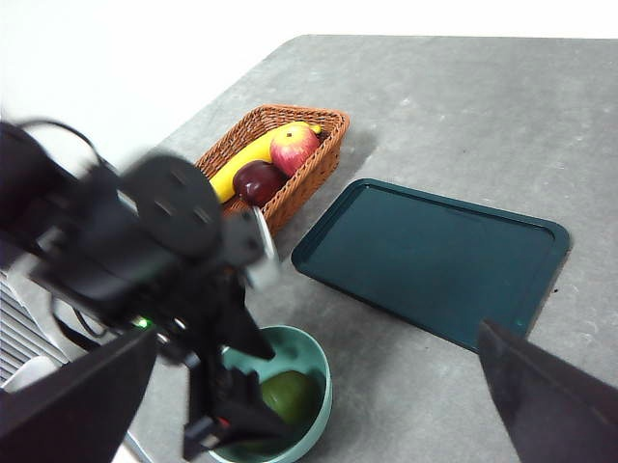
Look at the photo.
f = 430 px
Prompt: Robot, is the avocado under 0.1 m from your finger tips?
Response: no

Prompt: Find the gripper-frame vertical offset from the pointing axis to the bowl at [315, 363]. Measure in m. Count down as positive.
Response: 0.182

Prompt: How far apart sideways are the gripper tips and the bowl, and in what direction? Measure in m. Use signs: + is right.
Response: -0.002

Prompt: How far across, left or right, is the dark flat tray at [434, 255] from the jaws? Measure in m. Use signs: + is right.
Response: 0.125

Prompt: How far ahead of the fingertips is the bowl, measured along the gripper's pointing direction? Measure in m.
Response: 0.218

Prompt: Compute the distance along the gripper's forward axis from the finger tips to the dark flat tray. Measure in m.
Response: 0.320

